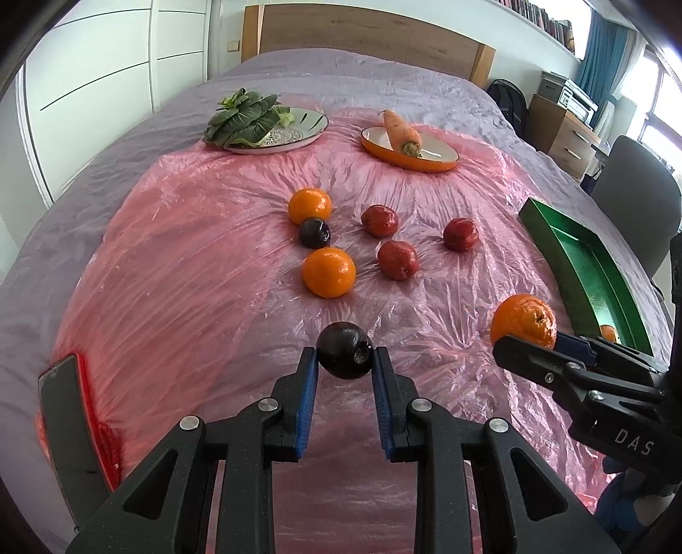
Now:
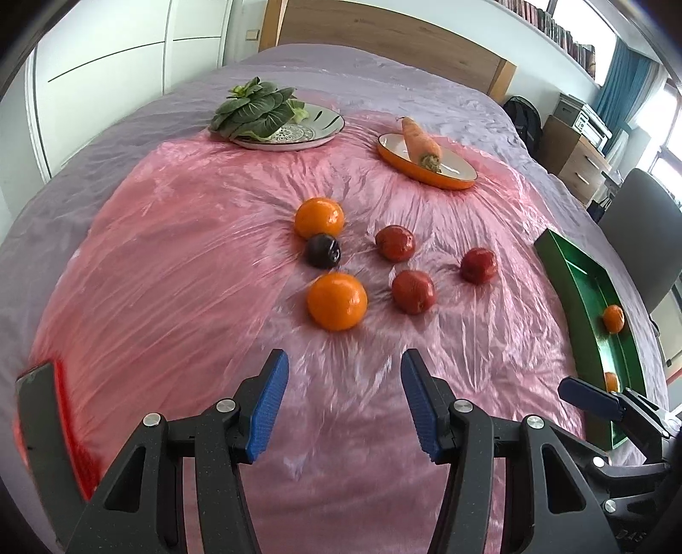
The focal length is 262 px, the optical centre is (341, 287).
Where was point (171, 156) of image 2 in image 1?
[173, 166]
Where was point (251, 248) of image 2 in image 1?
[251, 237]
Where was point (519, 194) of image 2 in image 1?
[502, 171]
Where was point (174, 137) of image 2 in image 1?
[172, 150]
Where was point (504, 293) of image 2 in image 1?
[486, 258]
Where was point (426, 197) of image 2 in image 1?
[409, 180]
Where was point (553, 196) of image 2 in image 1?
[542, 172]
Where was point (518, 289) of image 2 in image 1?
[502, 254]
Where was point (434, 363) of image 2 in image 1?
[421, 320]
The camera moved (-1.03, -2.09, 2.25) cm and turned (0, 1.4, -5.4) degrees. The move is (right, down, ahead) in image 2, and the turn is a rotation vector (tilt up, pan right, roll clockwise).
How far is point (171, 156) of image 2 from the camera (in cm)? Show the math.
Match in image 1: (173, 166)
Lens distortion: too large to triangulate
Depth ≈ 21.2 cm
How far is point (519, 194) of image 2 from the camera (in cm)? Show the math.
Match in image 1: (502, 171)
Lens distortion: too large to triangulate
Depth ≈ 35.9 cm
